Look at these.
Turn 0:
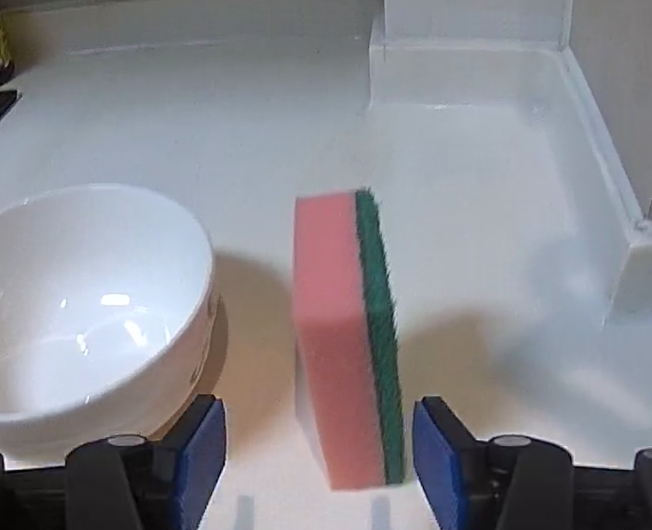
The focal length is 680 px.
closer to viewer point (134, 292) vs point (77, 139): Point (134, 292)
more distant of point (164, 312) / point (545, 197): Point (545, 197)
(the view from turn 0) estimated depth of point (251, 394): 33.6 cm
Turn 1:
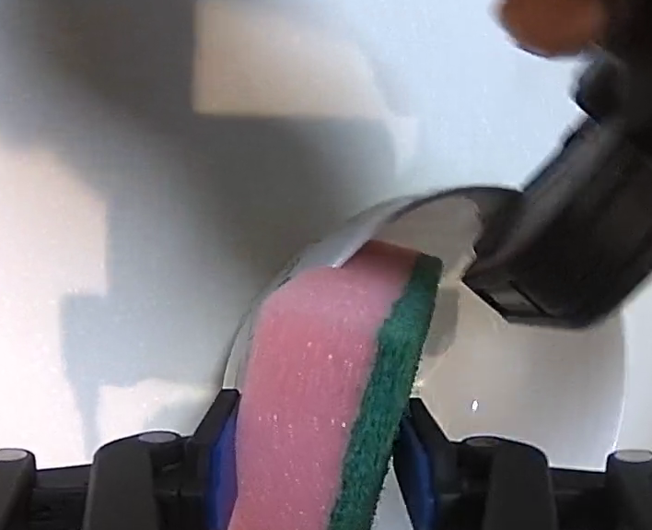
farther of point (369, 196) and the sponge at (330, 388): Point (369, 196)
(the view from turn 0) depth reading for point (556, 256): 39.7 cm
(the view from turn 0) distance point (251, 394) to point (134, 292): 8.7 cm
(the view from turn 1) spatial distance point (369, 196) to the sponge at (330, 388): 17.1 cm
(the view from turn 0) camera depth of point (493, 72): 51.3 cm
